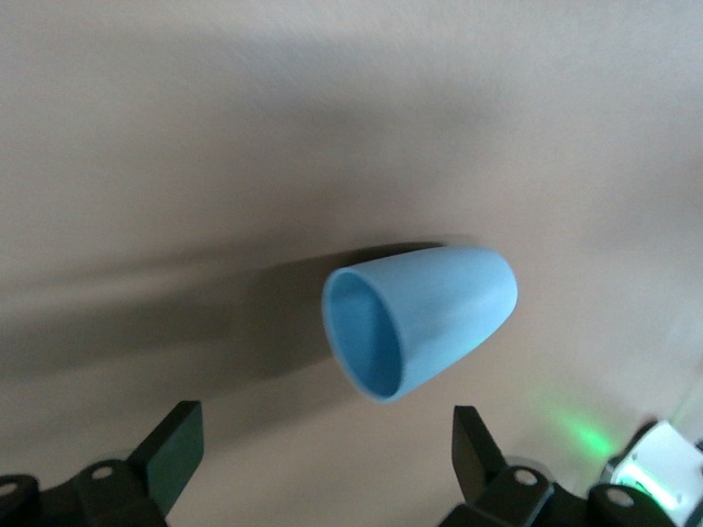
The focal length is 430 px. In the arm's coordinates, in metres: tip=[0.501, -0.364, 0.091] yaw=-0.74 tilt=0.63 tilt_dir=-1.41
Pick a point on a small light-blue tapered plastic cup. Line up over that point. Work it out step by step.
Small light-blue tapered plastic cup: at (403, 315)
Spot straight below the gripper: (253, 316)
Offset right in the picture ≈ 0.051 m
Offset up in the picture ≈ 0.022 m
Picture right, in the arm's axes = (cos(yaw), sin(yaw)) = (cos(-0.74), sin(-0.74)) = (0.738, -0.674)
Picture up, in the arm's axes = (-sin(yaw), cos(yaw)) = (0.674, 0.738)
Move = offset right * picture right + offset up * picture up = 0.051 * (0.738, -0.674) + 0.022 * (0.674, 0.738) = (0.052, -0.018) m
Goal = tip + move = (0.501, -0.364) + (0.052, -0.018) = (0.553, -0.382) m
Length of the move = sqrt(0.052^2 + (-0.018)^2) = 0.055 m
Lined up before moving (within 0.02 m)? 0.055 >= 0.02, so no
